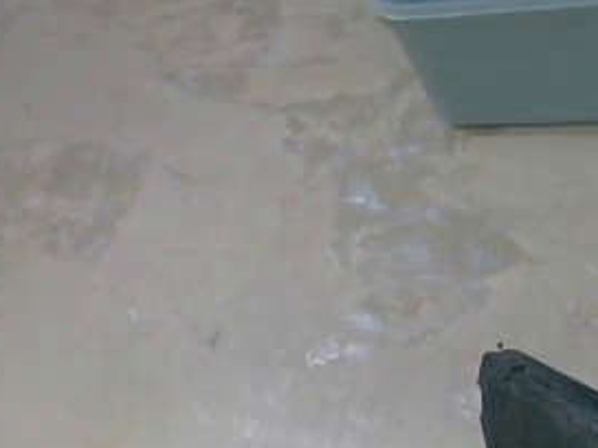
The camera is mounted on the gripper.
deeper of pixel (93, 132) and pixel (438, 363): Pixel (93, 132)
pixel (464, 222) depth from viewpoint: 48.6 cm
farther from viewpoint pixel (319, 75) vs pixel (550, 444): Pixel (319, 75)
pixel (574, 58) range from camera: 43.7 cm
Euclidean distance pixel (319, 75) to pixel (464, 222): 13.9 cm
pixel (56, 407) depth from viewpoint: 49.9 cm
